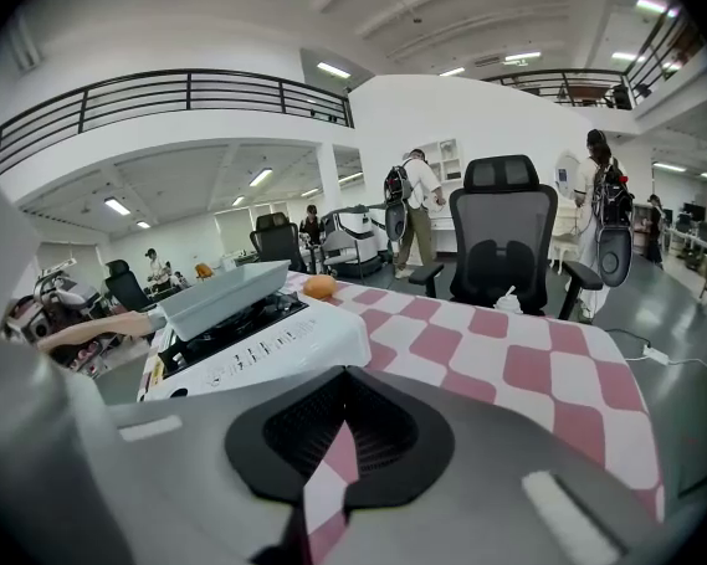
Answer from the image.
How far into the scene is the spot at pixel x=396, y=320, counting from the camera? -> 0.36m
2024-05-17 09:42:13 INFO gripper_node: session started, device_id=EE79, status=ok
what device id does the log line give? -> the device id in the log line is EE79.
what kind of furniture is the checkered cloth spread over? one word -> table
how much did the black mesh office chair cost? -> can't tell from the photo
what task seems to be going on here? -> it looks like a gripper is being used for a pretend or real cooking task with a pan on a stove.
